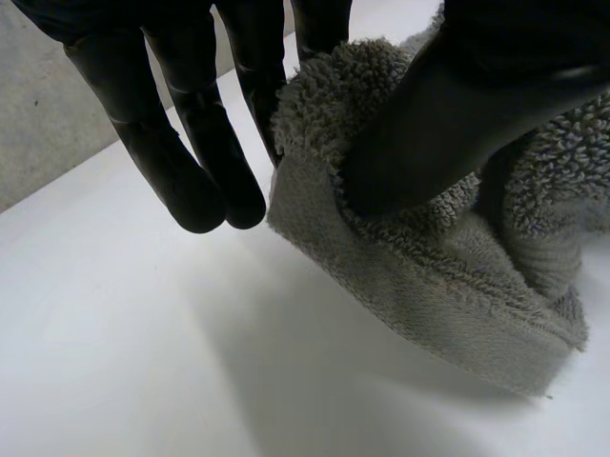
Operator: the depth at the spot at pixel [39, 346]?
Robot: 30.8 centimeters
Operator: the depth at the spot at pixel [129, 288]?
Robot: 32.9 centimeters
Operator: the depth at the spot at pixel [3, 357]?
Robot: 30.9 centimeters
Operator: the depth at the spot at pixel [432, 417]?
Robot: 19.2 centimeters
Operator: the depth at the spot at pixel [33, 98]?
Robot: 52.7 centimeters
